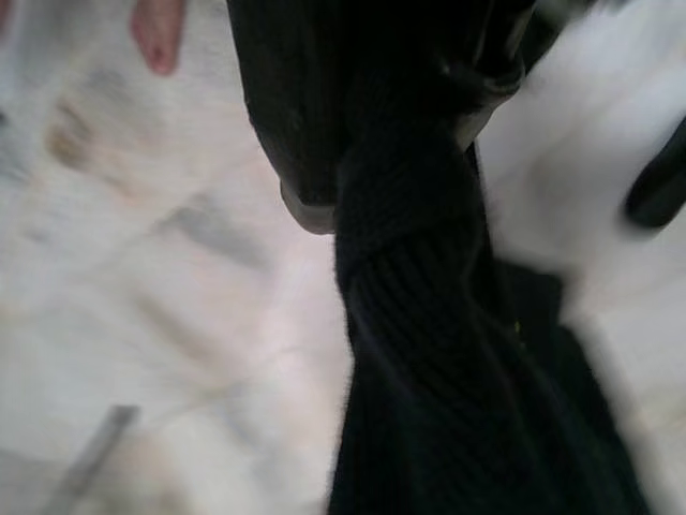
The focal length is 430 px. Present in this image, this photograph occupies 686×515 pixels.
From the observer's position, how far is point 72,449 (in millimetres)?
844

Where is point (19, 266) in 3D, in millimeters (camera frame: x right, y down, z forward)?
(-612, 4, 806)

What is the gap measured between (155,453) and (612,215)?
0.871 m

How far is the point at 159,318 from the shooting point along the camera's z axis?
77.6 cm

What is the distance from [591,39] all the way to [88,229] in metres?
0.834

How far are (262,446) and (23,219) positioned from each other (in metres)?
0.614

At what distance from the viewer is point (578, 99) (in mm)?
532

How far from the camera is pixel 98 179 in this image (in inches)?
29.84

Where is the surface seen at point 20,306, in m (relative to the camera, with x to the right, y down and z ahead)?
(-0.618, 0.080, 0.817)

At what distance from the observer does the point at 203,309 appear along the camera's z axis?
758mm

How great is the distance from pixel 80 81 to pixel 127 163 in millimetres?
169

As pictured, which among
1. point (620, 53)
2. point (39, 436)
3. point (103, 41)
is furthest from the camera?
point (39, 436)

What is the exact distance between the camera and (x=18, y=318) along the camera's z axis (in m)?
0.822

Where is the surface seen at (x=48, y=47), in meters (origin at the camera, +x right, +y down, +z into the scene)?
(-0.522, -0.386, 0.756)

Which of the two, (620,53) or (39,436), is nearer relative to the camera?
(620,53)

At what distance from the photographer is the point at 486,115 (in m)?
0.067

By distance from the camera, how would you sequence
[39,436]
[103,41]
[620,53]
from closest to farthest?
[620,53] → [103,41] → [39,436]

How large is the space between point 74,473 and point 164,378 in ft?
0.991

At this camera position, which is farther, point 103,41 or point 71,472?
point 71,472

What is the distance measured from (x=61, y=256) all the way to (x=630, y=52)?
37.21 inches

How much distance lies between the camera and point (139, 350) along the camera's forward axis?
791mm

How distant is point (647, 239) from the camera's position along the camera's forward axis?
561 mm
